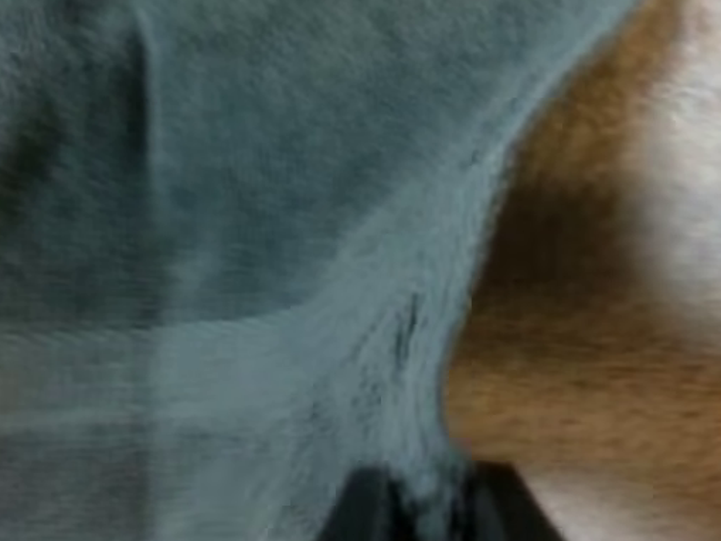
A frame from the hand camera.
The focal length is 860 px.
Q: What depth would a depth sensor at the camera report for the surface at (395, 16)?
A: It's about 4.7 inches away.
Q: What depth would a depth sensor at the camera report for the surface at (663, 198)?
A: It's about 6.9 inches away.
Q: What depth would a depth sensor at the camera report for the surface at (489, 353)?
A: It's about 7.8 inches away.
Q: What depth would a depth sensor at the camera report for the surface at (567, 322)?
A: It's about 7.4 inches away.
Q: What depth would a depth sensor at the camera report for the surface at (506, 357)?
A: It's about 7.7 inches away.
